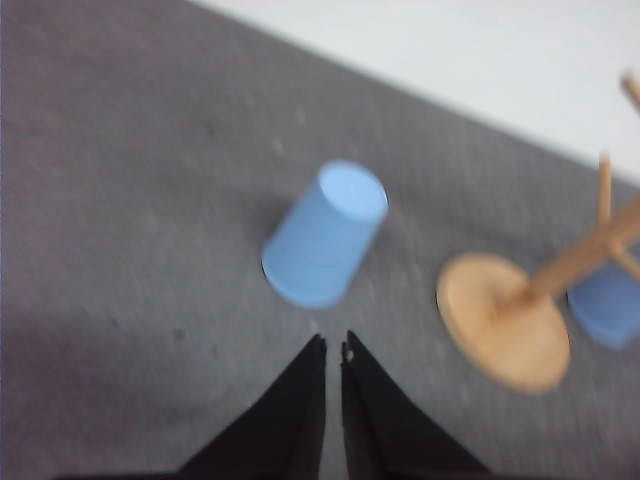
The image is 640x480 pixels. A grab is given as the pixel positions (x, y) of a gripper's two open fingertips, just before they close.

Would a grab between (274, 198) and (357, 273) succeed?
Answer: No

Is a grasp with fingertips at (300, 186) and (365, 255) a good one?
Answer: Yes

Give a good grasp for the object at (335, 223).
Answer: [[288, 194], [380, 248]]

